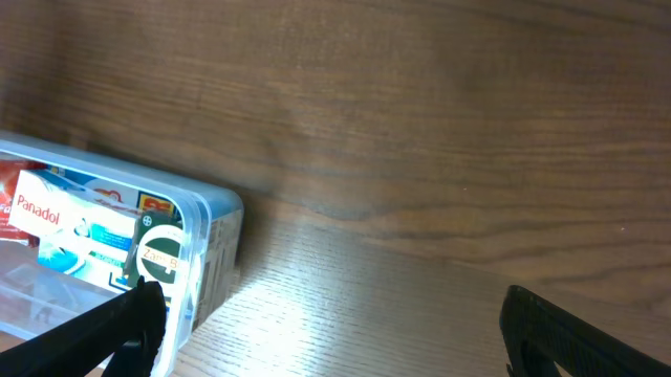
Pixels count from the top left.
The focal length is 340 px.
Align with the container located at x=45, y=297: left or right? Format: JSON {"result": "left"}
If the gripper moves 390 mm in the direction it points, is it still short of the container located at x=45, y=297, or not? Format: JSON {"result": false}
